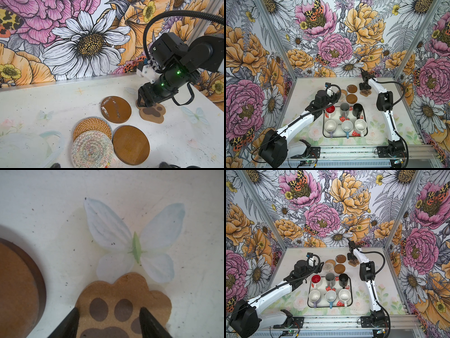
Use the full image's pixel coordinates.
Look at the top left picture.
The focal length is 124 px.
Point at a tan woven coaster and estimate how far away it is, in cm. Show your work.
Location: (89, 127)
Endpoints: (74, 129), (109, 127)
Apparent size = √((109 - 74)² + (129 - 127)²) = 35 px
Actual size ≈ 10.3 cm
Distance = focal length · actual size / apparent size = 124 · 10.3 / 35 = 36.5 cm
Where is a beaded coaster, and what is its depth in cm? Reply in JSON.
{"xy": [92, 154], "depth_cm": 31.4}
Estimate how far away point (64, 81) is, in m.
0.52
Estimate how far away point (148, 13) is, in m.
0.49
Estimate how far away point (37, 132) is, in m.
0.34
